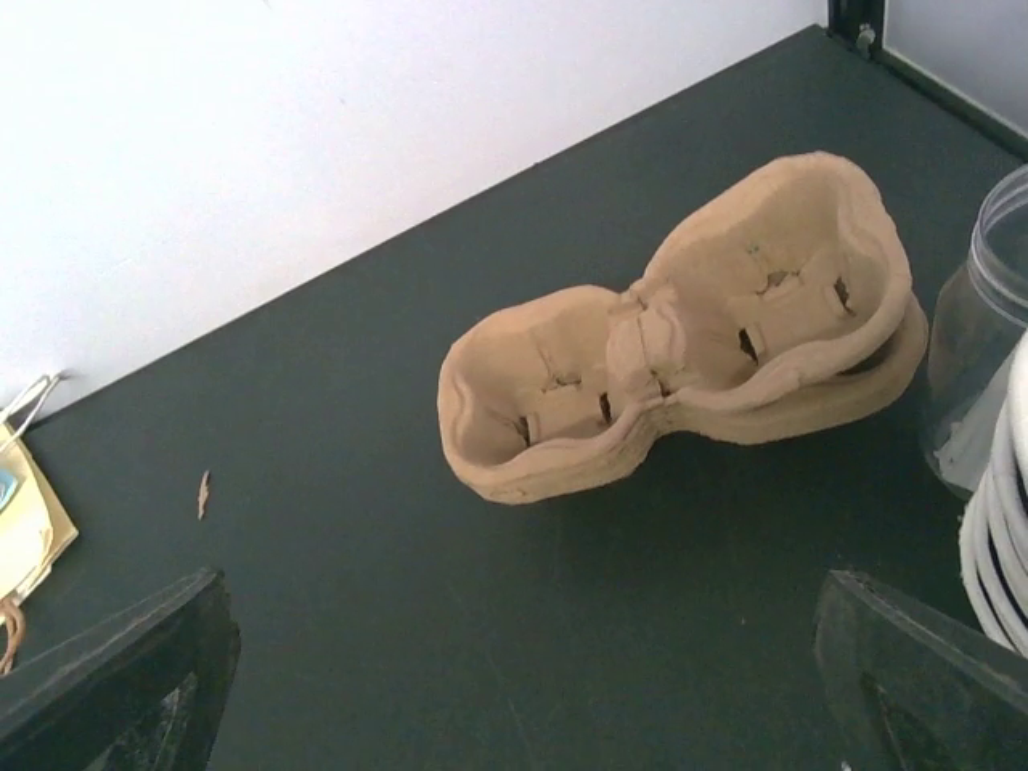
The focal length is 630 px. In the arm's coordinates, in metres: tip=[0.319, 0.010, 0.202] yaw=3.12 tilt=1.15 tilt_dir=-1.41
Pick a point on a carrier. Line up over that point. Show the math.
Carrier: at (675, 362)
Where the gripper would land: (716, 767)
Error right in the picture ≈ 0.020 m (as if seen from straight overhead; perspective puts the point's pixel left of the landing spot)
Error up in the picture ≈ 0.144 m
Picture right, in the arm's axes = (cos(yaw), sin(yaw)) = (cos(3.12), sin(3.12)) = (-1.000, 0.022)
Picture up, in the arm's axes = (-sin(yaw), cos(yaw)) = (-0.022, -1.000)
Move = error right × picture right + error up × picture up = 0.020 × (-1.000, 0.022) + 0.144 × (-0.022, -1.000) = (-0.023, -0.144) m
Target = tip + move = (0.319, 0.010) + (-0.023, -0.144) = (0.296, -0.134) m
Length of the move = √((-0.023)² + (-0.144)²) = 0.146 m
Lined up to begin with (within 0.02 m)? 0.146 ≥ 0.02, so no
